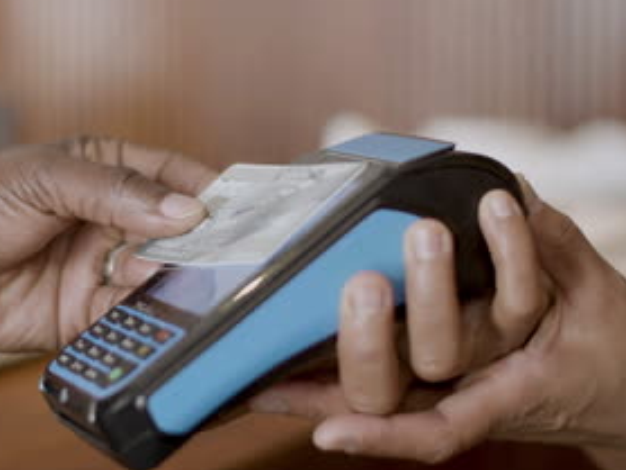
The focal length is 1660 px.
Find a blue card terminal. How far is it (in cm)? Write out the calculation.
Location: (262, 304)
Opposite edges: (64, 421), (492, 160)
Apparent size = √((492 - 64)² + (421 - 160)²) = 501 px
Actual size ≈ 16.5 cm
Depth = focal length × actual size / apparent size = 1660 × 16.5 / 501 = 54.7 cm
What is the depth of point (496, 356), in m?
0.596
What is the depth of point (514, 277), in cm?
55.8
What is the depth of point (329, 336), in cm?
55.4
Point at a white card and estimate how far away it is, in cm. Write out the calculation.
Location: (253, 212)
Opposite edges: (140, 257), (359, 163)
Apparent size = √((359 - 140)² + (257 - 163)²) = 238 px
Actual size ≈ 8.4 cm
Depth = focal length × actual size / apparent size = 1660 × 8.4 / 238 = 58.6 cm
